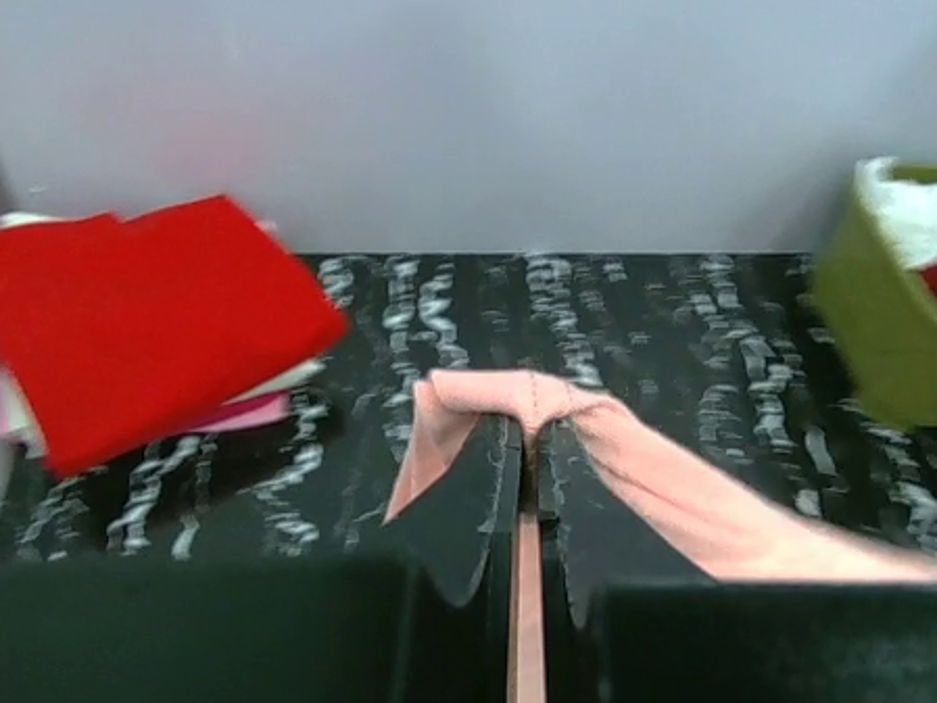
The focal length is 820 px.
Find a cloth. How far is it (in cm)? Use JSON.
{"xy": [128, 326], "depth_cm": 66.4}
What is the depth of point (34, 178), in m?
0.76
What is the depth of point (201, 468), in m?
0.71
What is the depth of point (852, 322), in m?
0.87
